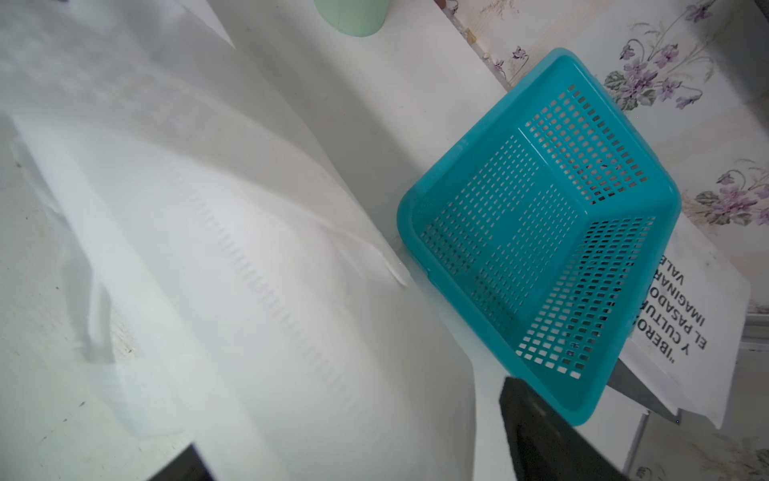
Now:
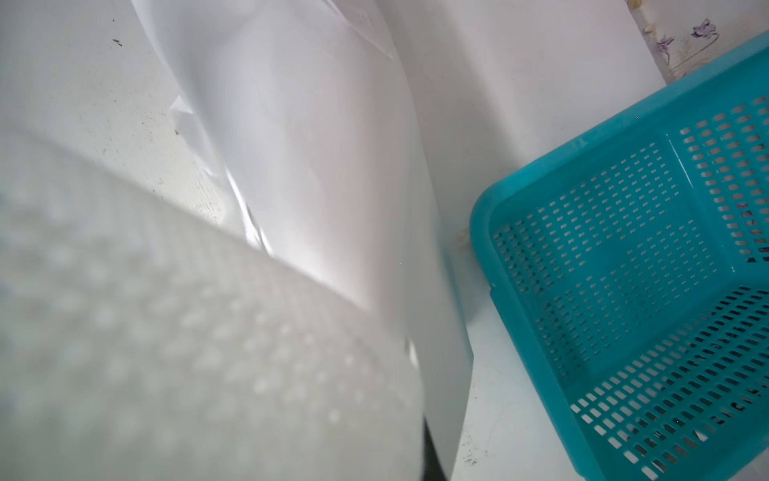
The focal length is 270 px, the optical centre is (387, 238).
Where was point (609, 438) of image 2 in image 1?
[546, 363]
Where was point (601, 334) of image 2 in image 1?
[520, 287]
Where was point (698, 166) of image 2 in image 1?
[544, 146]
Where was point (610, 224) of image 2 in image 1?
[501, 202]
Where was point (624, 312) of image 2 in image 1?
[530, 265]
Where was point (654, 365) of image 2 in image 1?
[559, 297]
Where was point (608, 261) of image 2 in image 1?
[508, 230]
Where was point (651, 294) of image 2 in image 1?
[543, 245]
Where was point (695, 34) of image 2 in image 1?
[514, 56]
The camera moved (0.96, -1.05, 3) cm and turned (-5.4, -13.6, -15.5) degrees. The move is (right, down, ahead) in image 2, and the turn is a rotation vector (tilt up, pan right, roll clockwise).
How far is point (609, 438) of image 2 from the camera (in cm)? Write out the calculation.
In image 1: (546, 363)
Lens distortion: small, but non-square pixels can throw off triangulation
Depth by eye ≈ 25.1 cm
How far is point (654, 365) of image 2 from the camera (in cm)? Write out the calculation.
In image 1: (559, 297)
Lens distortion: small, but non-square pixels can throw off triangulation
Depth by eye ≈ 28.8 cm
